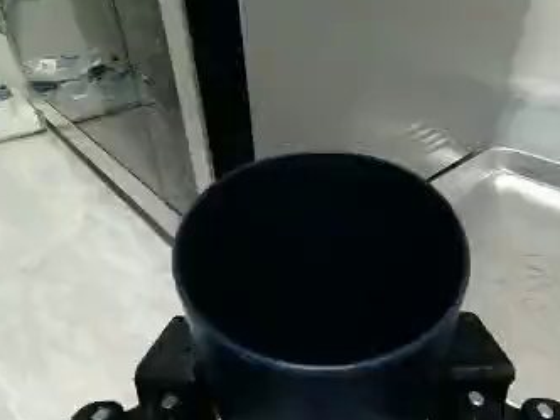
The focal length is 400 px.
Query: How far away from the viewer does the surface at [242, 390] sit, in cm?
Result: 9.1 centimetres.
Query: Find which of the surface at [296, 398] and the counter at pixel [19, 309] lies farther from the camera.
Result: That's the counter at pixel [19, 309].
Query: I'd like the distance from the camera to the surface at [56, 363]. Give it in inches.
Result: Somewhere near 11.6 inches.
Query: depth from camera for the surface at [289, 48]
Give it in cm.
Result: 23.7 centimetres, roughly.
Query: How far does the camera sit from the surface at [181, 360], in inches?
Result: About 5.1 inches.
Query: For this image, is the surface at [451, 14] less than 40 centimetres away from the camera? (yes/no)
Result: Yes
